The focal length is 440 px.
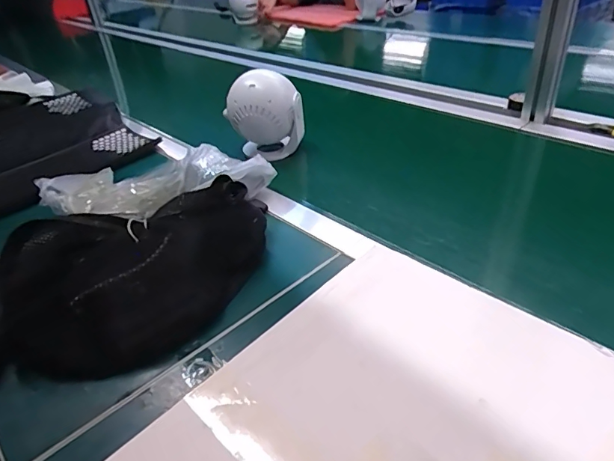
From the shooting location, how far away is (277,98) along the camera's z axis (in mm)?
669

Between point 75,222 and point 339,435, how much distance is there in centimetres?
30.9

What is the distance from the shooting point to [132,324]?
397 mm

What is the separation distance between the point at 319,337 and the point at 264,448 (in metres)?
0.108

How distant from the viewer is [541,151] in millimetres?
778

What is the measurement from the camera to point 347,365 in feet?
1.224

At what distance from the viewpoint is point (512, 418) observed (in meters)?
0.318

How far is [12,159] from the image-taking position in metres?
0.758

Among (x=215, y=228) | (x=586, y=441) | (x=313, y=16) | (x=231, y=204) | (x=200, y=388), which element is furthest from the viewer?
(x=313, y=16)

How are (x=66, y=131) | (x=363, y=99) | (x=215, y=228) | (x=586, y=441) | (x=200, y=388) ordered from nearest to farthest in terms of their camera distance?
(x=586, y=441), (x=200, y=388), (x=215, y=228), (x=66, y=131), (x=363, y=99)

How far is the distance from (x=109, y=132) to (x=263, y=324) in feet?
1.976

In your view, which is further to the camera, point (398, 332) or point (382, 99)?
point (382, 99)

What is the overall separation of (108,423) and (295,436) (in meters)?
0.149

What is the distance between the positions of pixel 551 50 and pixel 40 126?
0.892 metres

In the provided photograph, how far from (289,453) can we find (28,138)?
28.33 inches

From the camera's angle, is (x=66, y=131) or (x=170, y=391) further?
(x=66, y=131)

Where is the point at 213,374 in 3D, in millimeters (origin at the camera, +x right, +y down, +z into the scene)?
(-80, 123, 377)

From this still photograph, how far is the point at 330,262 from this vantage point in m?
0.488

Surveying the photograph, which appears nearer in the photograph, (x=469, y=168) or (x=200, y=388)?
(x=200, y=388)

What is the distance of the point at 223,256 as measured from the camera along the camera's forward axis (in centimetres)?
44.2

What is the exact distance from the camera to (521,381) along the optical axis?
344 mm

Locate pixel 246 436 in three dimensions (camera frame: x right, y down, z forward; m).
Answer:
(-0.046, 0.156, 0.332)

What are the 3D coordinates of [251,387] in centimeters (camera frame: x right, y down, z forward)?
(-4.6, 13.0, 36.5)
